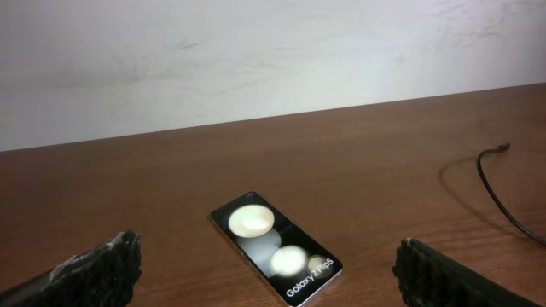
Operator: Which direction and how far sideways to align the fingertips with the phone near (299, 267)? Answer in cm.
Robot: right 2.7
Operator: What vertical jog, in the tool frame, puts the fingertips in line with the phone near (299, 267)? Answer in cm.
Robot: down 15.8
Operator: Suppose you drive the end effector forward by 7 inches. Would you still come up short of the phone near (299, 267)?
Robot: No.
